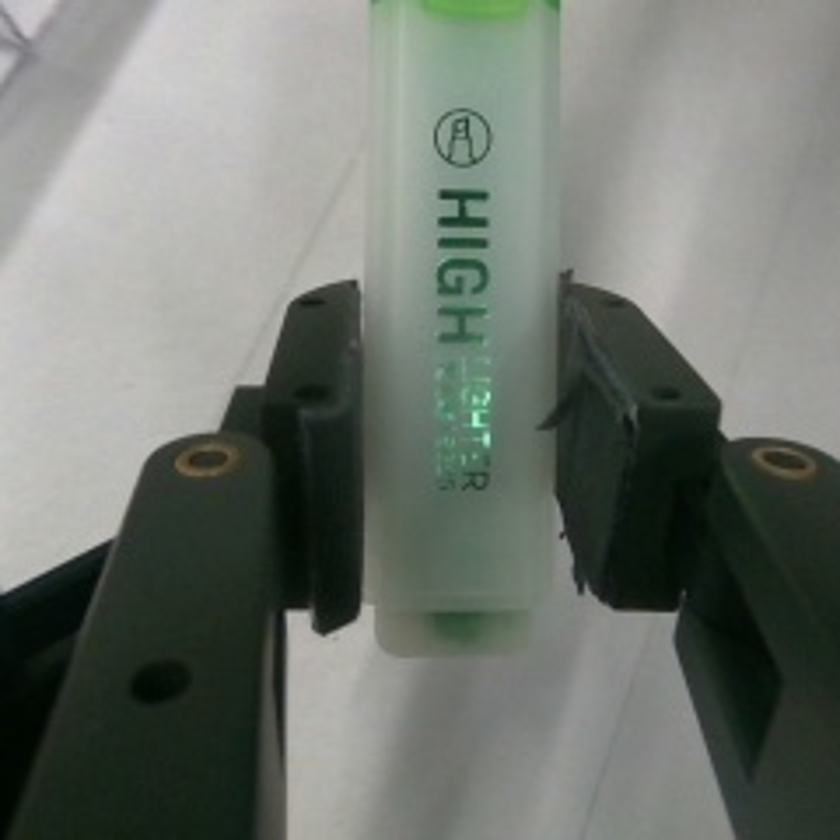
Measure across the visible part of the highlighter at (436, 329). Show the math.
Physical span: about 2.2 cm
Edge pixels: (362, 329), (554, 329)
Span in the image = 554 - 362 = 192 px
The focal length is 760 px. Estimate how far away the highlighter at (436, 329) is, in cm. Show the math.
Depth = focal length * physical span / span in the image = 760 * 2.2 / 192 = 8.7 cm
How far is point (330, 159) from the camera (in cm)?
17.3
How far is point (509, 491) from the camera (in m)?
0.084
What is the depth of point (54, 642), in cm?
6.9
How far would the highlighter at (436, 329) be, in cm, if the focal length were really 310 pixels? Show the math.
Depth = focal length * physical span / span in the image = 310 * 2.2 / 192 = 3.6 cm
